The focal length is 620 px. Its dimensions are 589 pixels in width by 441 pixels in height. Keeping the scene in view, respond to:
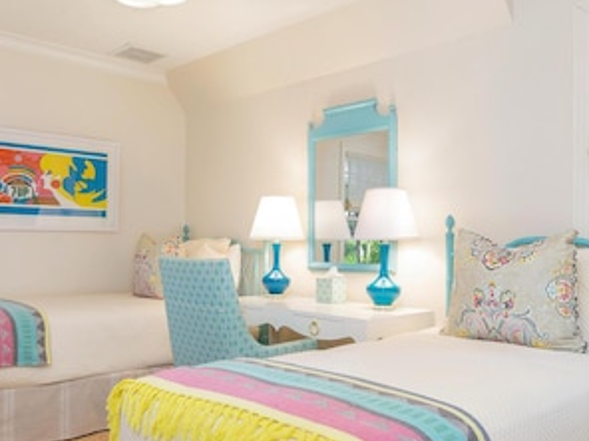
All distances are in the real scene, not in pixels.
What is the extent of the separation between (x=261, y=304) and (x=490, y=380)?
73.9 inches

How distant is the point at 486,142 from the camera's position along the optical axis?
309 centimetres

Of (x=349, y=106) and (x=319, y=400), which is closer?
(x=319, y=400)

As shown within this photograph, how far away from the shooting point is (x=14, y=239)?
13.0ft

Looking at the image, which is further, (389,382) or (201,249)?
(201,249)

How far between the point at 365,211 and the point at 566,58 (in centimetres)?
116

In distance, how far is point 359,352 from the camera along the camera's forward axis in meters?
2.06

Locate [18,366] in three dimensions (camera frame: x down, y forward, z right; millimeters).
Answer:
(748, 3105, -1412)

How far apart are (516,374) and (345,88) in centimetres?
236

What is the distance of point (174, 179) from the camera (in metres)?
4.88

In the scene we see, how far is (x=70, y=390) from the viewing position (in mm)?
3294

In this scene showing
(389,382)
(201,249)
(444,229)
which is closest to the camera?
(389,382)

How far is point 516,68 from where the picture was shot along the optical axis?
2.98 m

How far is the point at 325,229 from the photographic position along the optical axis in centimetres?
375

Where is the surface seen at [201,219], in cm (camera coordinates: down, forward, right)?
(-1, 477, -72)

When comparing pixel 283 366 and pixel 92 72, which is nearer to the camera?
pixel 283 366

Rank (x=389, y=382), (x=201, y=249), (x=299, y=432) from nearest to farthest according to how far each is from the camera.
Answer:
(x=299, y=432)
(x=389, y=382)
(x=201, y=249)

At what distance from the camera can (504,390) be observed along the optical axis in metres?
1.60

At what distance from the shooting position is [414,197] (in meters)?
3.38

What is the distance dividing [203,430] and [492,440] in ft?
2.09

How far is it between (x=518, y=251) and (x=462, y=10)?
1302mm

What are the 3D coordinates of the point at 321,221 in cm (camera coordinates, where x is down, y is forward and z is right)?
(1, 379, 16)

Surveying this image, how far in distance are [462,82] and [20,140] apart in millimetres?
2759
